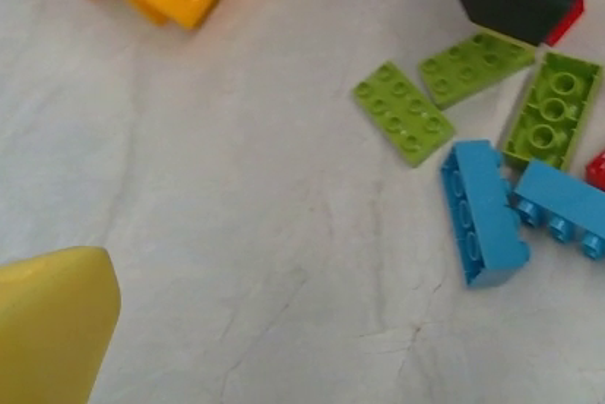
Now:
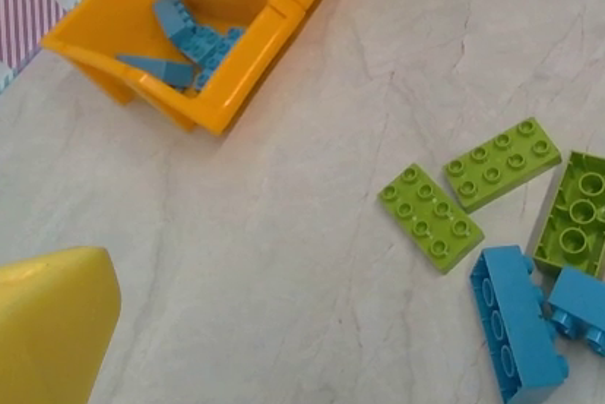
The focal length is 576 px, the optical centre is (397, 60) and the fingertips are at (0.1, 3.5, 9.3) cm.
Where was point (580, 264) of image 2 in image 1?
[548, 158]
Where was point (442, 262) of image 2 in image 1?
[413, 156]
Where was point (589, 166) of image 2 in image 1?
[563, 66]
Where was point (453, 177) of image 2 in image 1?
[428, 75]
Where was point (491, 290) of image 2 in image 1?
[460, 182]
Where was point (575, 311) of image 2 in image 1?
[539, 201]
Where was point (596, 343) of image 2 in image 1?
[558, 230]
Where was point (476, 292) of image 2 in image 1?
[445, 183]
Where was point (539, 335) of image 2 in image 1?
[505, 223]
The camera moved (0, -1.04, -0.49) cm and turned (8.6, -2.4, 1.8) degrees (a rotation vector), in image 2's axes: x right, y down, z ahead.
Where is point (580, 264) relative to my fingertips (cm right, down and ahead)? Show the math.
In image 1: (548, 158)
Lens distortion: small
With the camera's turn undone = (548, 158) rotated by (-8.6, 2.4, -1.8) degrees = (585, 246)
Shift in y = 246 - 264 = -18 px
Pixels from centre = 246 - 60 = 186 px
Depth = (focal length * move down - pixels from centre * move ahead) / shift = (576 * (-1.04) - 186 * (-0.49)) / (-18) = (-599.04 - (-91.14)) / (-18) = -507.9 / (-18) = 28.2 cm
Right of the camera = (x - centre x) * depth / focal length = (580 - 397) * 28.2 / 576 = 9.0 cm
Down from the camera = (y - centre y) * depth / focal length = (264 - 60) * 28.2 / 576 = 10.0 cm
From the fingertips = (right, down, depth) - fingertips = (9.0, 10.0, 28.2) - (0.1, 3.5, 9.3) = (8.9, 6.5, 18.9) cm
Would closing now pinch that exact spot? no
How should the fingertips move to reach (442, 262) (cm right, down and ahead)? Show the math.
In image 1: (413, 156)
Lens distortion: small, but the parallax is too slight for a reliable depth
Estimated depth ~ 31.1 cm
Right of the camera = (x - centre x) * depth / focal length = (442 - 397) * 31.1 / 576 = 2.4 cm
Down from the camera = (y - centre y) * depth / focal length = (262 - 60) * 31.1 / 576 = 10.9 cm
From the fingertips = (right, down, depth) - fingertips = (2.4, 10.9, 31.1) - (0.1, 3.5, 9.3) = (2.3, 7.4, 21.8) cm
Would closing now pinch that exact spot? no
